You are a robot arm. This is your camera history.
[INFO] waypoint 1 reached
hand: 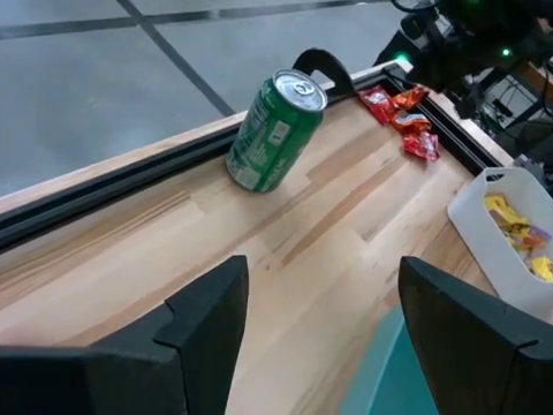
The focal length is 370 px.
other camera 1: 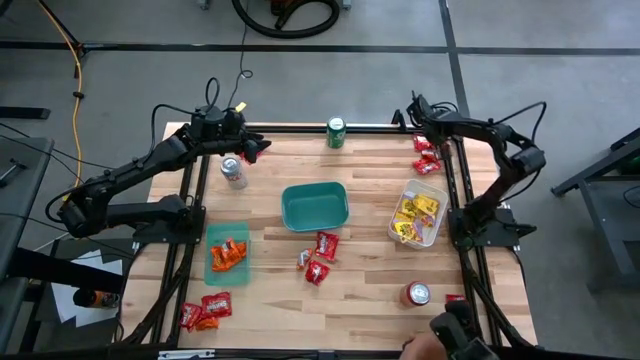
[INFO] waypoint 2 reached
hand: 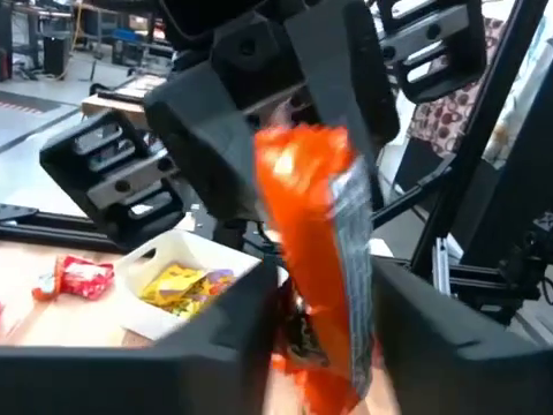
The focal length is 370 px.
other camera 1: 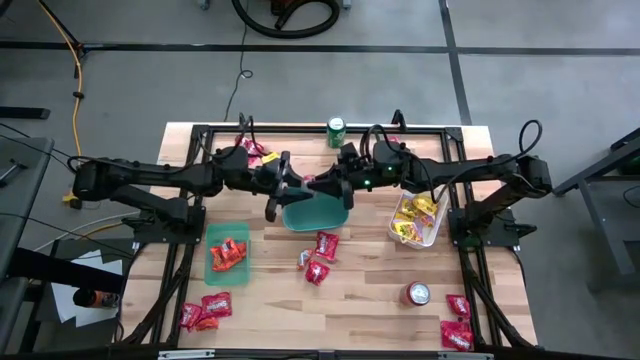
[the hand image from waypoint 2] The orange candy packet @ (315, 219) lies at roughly 7.3cm from the camera.
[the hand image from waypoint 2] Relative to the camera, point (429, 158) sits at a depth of 338.0cm.
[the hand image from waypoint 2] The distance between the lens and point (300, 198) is 7.3cm.
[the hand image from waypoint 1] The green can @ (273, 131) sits 33.8cm from the camera.
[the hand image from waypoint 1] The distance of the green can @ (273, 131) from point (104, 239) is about 17.0cm.
